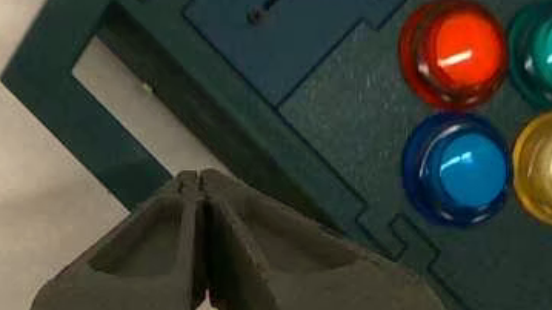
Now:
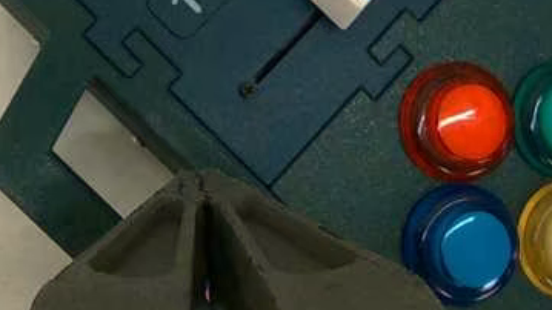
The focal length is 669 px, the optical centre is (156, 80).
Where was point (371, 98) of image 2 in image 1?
[373, 29]
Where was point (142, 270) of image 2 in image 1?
on the gripper
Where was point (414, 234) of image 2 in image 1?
[414, 158]
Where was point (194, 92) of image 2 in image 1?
[205, 17]
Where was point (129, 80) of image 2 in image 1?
[145, 4]
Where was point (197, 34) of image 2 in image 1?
out of view
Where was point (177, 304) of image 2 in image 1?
on the gripper
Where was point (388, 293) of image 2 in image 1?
on the gripper
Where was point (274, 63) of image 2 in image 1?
out of view
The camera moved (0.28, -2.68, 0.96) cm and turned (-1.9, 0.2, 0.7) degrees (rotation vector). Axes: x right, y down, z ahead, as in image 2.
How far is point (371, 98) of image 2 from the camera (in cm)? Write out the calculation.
Same point in image 1: (373, 29)
Lens distortion: small
Without the rotation = (373, 29) rotated by (1.9, -0.2, -0.7) degrees = (370, 4)
Shift in y = 4 − 98 = -94 px
Pixels from centre = 4 − 80 = -76 px
Depth = (focal length × move down − pixels from centre × move ahead) / shift = (669 × (-2.68) − (-76) × 0.96) / (-94) = (-1792.92 − (-72.96)) / (-94) = -1719.96 / (-94) = 18.3 cm
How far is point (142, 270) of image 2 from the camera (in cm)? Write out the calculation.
Same point in image 1: it moves with the camera, so can't triangulate
Estimated depth ≈ 9.0 cm
